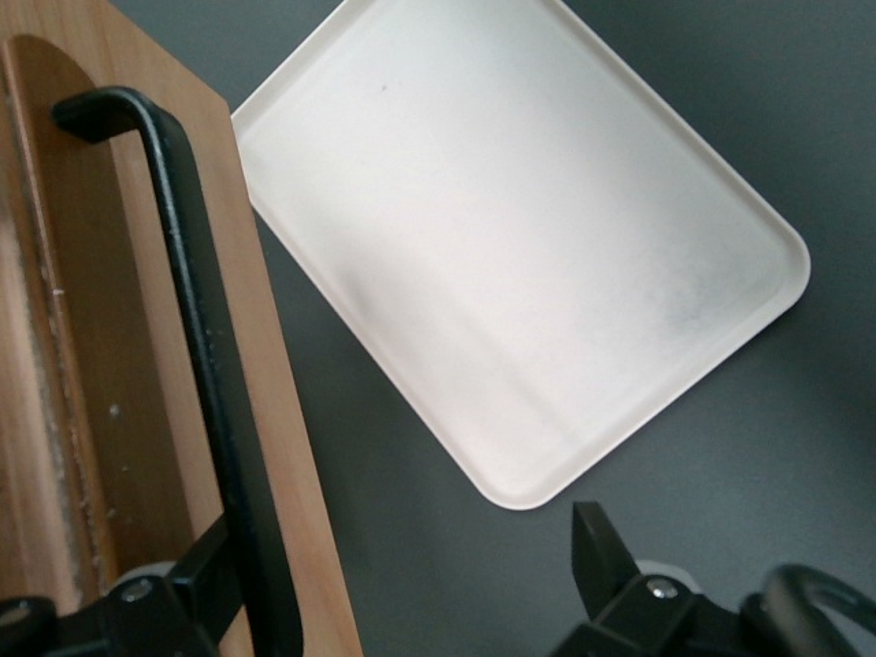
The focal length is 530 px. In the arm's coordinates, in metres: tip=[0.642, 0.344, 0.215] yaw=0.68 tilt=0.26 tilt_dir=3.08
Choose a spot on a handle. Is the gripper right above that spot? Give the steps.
Handle: at (207, 344)
Where the gripper would land: (495, 415)
Offset right in the picture ≈ -0.038 m
Offset up in the picture ≈ 0.050 m
Picture right, in the arm's axes = (cos(yaw), sin(yaw)) = (cos(0.68), sin(0.68)) = (0.778, 0.629)
Picture up, in the arm's axes = (-sin(yaw), cos(yaw)) = (-0.629, 0.778)
Move = offset right × picture right + offset up × picture up = -0.038 × (0.778, 0.629) + 0.050 × (-0.629, 0.778) = (-0.061, 0.015) m
Target = tip + move = (0.642, 0.344) + (-0.061, 0.015) = (0.581, 0.359) m
Length of the move = √((-0.061)² + 0.015²) = 0.063 m
Lined up (within 0.02 m)? 0.063 ≥ 0.02, so no
